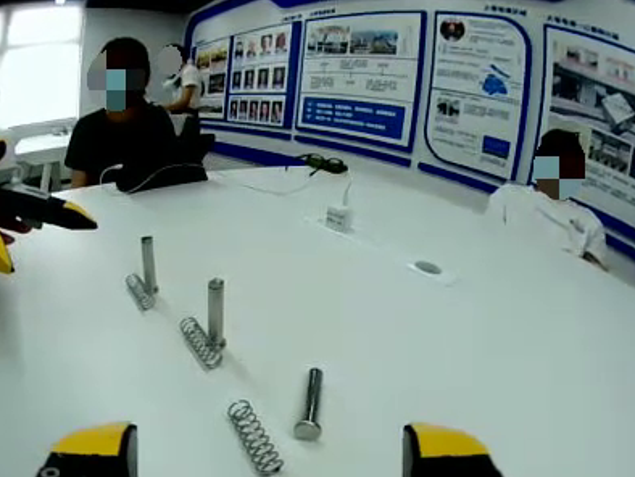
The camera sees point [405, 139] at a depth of 90.8 in.
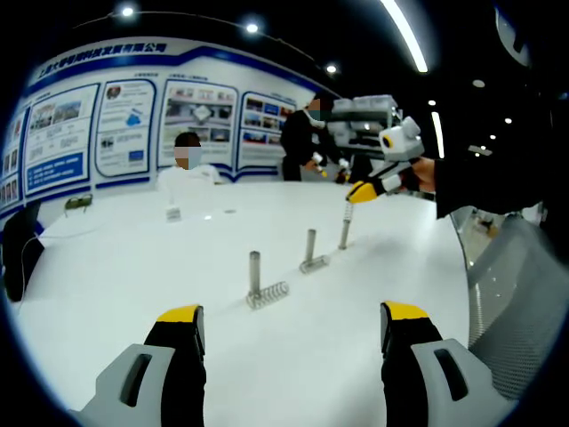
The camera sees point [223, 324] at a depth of 6.3 in.
